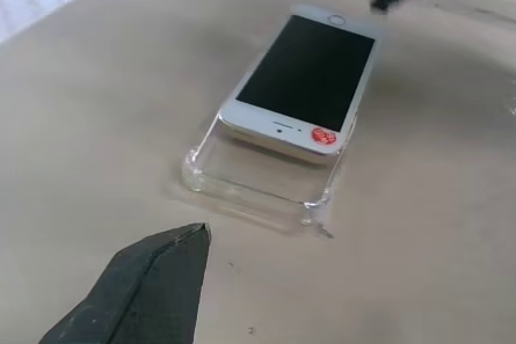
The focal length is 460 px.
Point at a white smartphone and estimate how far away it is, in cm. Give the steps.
Position in the image: (295, 103)
Edges: (255, 63), (360, 99)
Size in pixels = √((360 − 255)² + (99 − 63)²) = 111 px
Actual size ≈ 5.2 cm
Distance = focal length × actual size / size in pixels = 460 × 5.2 / 111 = 21.5 cm
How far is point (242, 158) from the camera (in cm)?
18.0
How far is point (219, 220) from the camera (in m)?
0.159
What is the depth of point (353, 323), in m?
0.137
